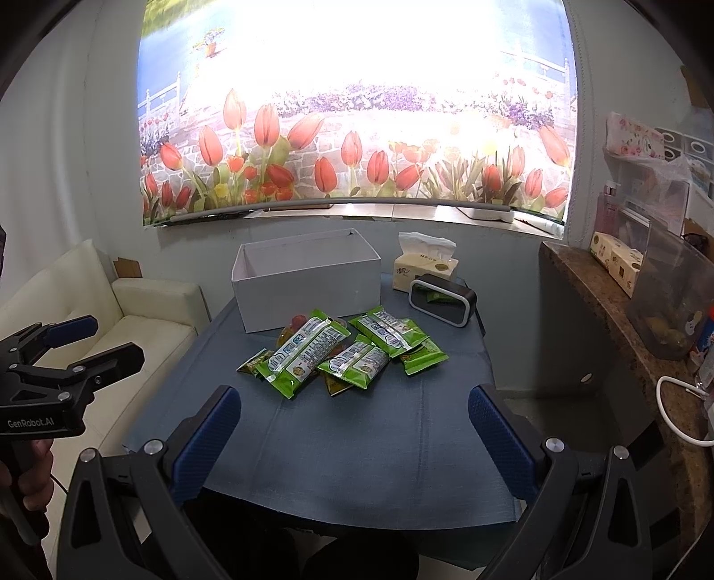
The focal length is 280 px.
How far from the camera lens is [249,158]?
0.667 metres

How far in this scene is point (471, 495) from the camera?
0.833 feet

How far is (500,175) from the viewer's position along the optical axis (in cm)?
62.4

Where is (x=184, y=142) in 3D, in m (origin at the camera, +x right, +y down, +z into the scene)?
(-0.536, -0.529, 0.632)

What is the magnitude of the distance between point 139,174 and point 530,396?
194.5 centimetres

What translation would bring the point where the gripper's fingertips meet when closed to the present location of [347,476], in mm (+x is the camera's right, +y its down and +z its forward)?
(-7, 169, 162)

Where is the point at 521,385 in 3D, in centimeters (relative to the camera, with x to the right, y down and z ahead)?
(72.2, 32.7, 98.3)

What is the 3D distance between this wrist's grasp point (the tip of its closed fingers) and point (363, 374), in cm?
25.0

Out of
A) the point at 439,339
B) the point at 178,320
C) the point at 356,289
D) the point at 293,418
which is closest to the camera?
the point at 293,418

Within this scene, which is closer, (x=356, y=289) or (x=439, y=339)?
(x=439, y=339)

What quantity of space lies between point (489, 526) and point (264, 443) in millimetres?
311

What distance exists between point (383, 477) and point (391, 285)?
1.523 ft

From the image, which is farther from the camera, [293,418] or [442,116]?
[442,116]

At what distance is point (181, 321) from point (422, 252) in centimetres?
98.1

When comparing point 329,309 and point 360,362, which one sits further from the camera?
point 329,309

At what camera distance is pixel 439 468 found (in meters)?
0.292

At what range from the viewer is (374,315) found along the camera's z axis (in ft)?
1.736

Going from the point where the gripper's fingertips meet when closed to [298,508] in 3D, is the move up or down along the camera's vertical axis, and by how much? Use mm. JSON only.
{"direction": "down", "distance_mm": 197}

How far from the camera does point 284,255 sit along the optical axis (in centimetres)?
66.6

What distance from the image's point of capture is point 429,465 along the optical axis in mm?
297

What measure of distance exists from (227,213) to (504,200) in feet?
2.759

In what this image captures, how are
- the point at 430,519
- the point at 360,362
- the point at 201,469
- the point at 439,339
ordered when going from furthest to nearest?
the point at 439,339 > the point at 360,362 > the point at 430,519 > the point at 201,469

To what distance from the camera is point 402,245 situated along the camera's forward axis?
611 mm

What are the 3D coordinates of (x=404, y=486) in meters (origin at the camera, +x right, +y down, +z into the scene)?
(0.062, 0.214, 0.276)

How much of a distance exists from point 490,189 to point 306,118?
54.2 centimetres

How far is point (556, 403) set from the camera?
0.965 metres

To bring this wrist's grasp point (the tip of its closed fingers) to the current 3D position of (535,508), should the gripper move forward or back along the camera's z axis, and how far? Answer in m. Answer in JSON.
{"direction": "back", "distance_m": 0.087}
